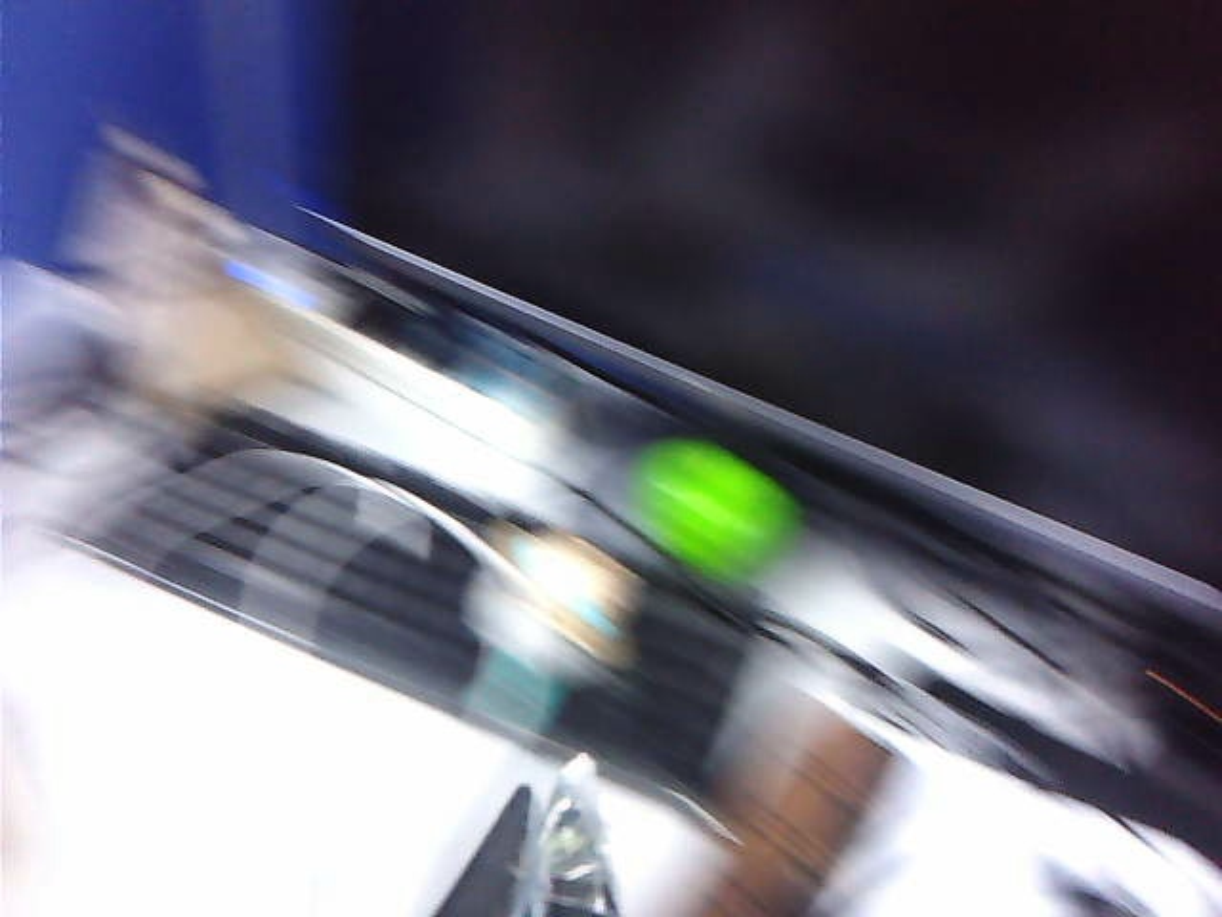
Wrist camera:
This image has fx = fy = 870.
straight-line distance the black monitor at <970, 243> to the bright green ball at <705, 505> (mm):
214
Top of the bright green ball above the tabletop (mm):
81
